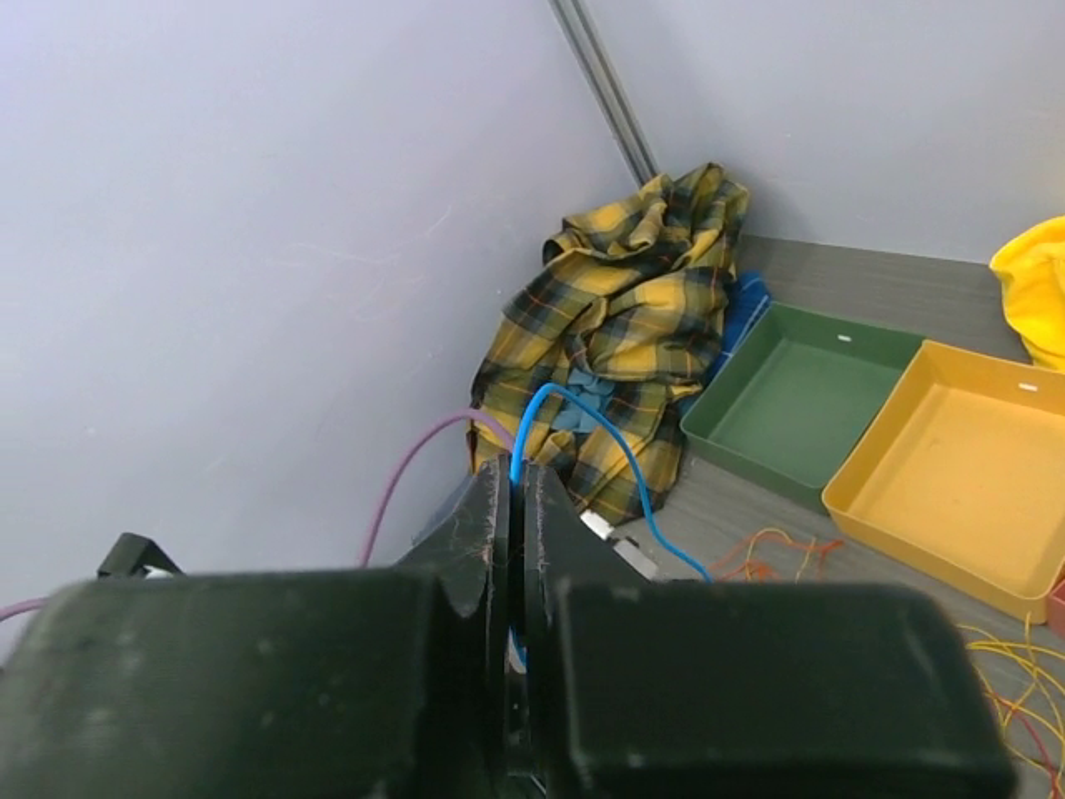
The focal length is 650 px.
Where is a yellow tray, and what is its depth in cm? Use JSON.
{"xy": [949, 486], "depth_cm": 59.8}
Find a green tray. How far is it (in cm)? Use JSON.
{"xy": [789, 406], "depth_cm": 74.6}
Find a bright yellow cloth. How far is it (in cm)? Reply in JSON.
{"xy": [1029, 265], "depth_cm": 59.2}
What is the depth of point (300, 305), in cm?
75.1
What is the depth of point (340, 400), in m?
0.817
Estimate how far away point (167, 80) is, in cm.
61.1
